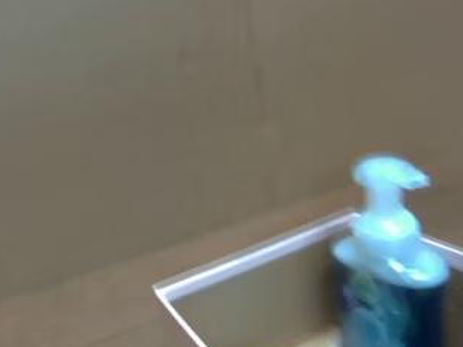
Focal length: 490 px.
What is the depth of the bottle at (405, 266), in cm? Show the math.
Real size ~ 7.2 cm
Edge pixels: (338, 273), (445, 263)
Apparent size = sqrt((445 - 338)**2 + (273 - 263)**2) = 107 px
Depth = focal length * real size / apparent size = 490 * 7.2 / 107 = 33.0 cm
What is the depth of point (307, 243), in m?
0.394
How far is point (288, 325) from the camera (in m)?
0.410
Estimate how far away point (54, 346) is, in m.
0.500
